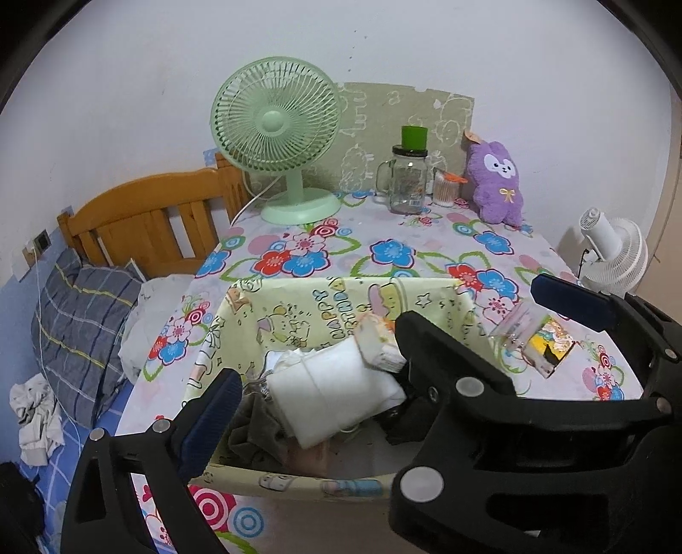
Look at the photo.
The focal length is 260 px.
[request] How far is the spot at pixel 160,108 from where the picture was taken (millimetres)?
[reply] About 432 millimetres.
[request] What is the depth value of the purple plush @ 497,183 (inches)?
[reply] Roughly 18.6 inches.
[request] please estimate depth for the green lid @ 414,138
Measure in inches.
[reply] The camera is 16.6 inches from the green lid @ 414,138.
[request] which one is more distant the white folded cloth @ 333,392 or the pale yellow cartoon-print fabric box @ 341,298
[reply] The pale yellow cartoon-print fabric box, I'd say.
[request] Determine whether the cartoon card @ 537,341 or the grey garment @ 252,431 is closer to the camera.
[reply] The grey garment is closer.
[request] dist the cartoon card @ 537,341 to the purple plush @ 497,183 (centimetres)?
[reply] roughly 40.4 centimetres
